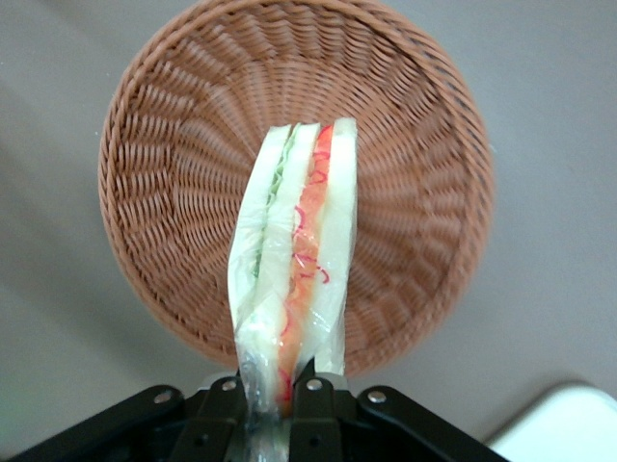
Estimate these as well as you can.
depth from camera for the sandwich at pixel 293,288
14.2 cm.
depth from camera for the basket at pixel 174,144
31.8 cm.
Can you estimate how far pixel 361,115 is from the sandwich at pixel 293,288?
19.1 cm.
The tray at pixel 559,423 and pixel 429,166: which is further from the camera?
The tray at pixel 559,423.
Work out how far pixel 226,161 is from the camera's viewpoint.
31.4 cm.
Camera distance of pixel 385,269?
31.7 cm.
